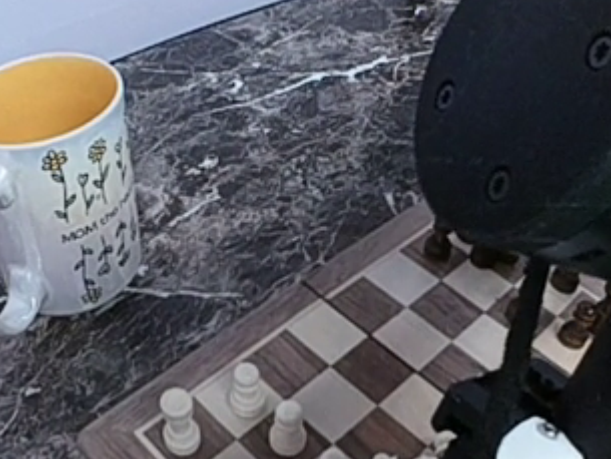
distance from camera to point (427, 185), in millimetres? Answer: 126
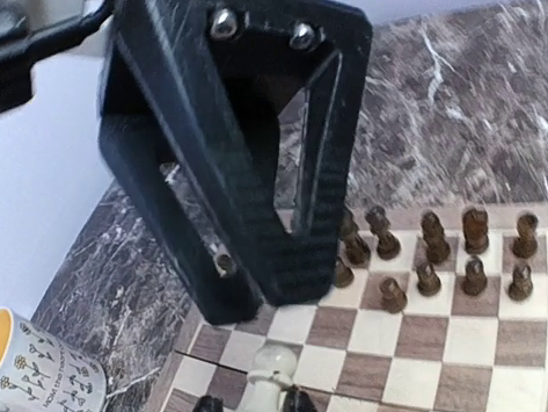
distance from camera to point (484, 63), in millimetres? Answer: 378
